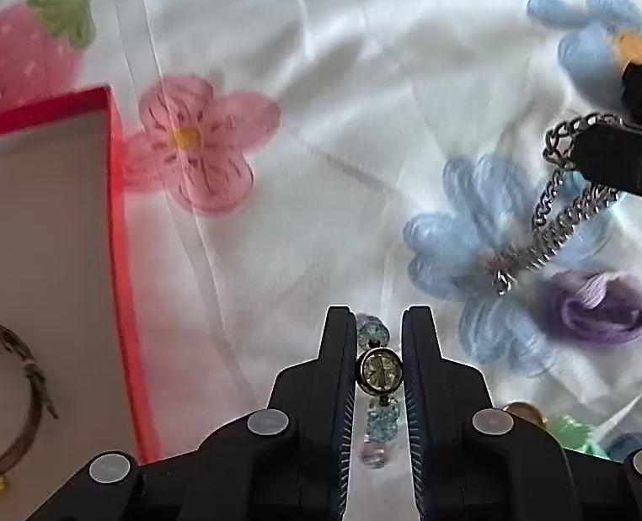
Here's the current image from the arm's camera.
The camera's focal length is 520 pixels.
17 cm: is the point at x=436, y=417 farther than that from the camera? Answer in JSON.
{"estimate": false}
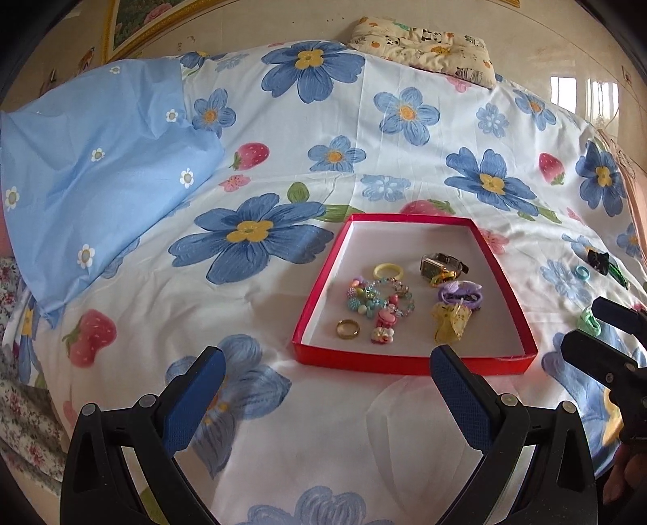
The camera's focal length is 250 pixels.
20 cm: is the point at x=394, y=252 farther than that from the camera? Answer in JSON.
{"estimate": true}
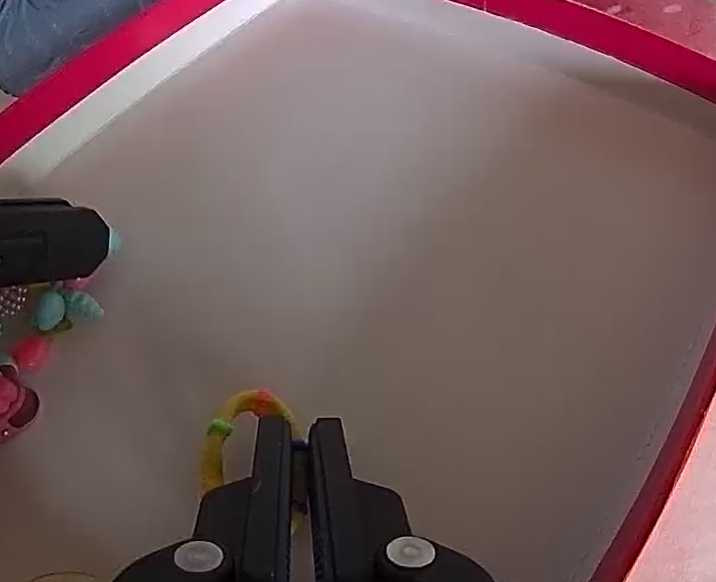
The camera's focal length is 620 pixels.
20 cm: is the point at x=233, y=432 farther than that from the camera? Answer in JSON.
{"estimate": false}
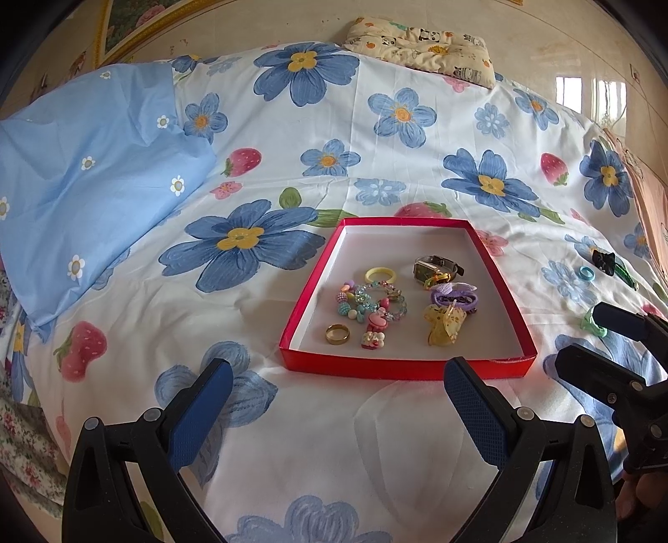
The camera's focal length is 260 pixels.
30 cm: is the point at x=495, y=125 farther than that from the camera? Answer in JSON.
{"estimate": true}
